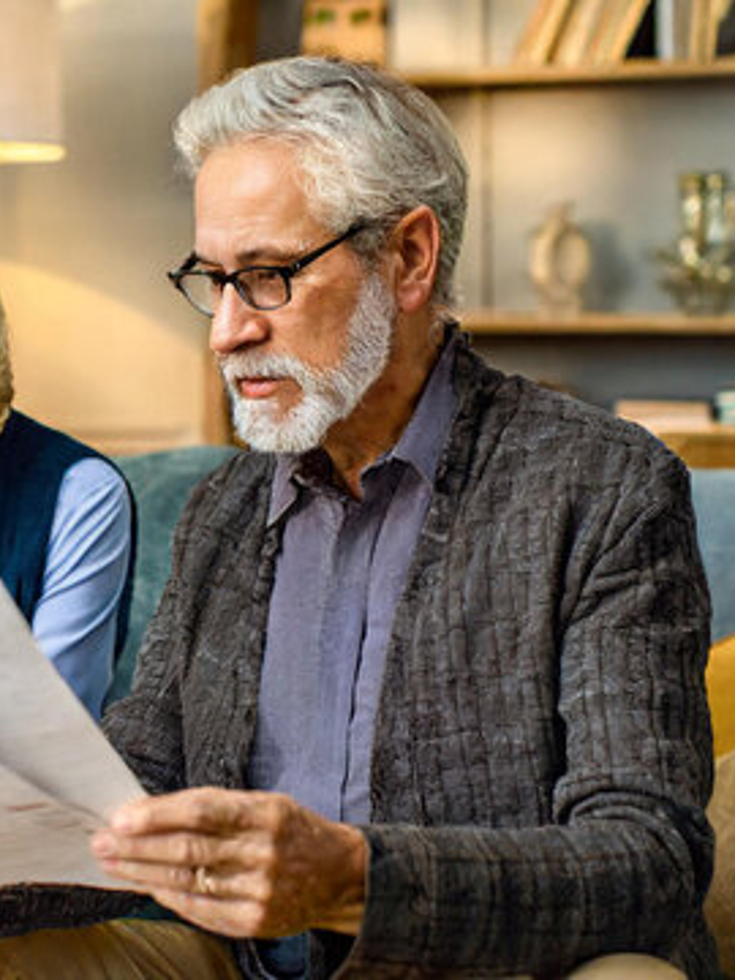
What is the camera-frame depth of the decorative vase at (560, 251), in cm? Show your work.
Edge pixels: (561, 202), (561, 315)
True size across the line of sight ≈ 24.2 cm
Apparent size = 315 - 202 = 113 px
Focal length ≈ 1850 px
Distance from the camera = focal length · true size / apparent size = 1850 · 24.2 / 113 = 396.2 cm
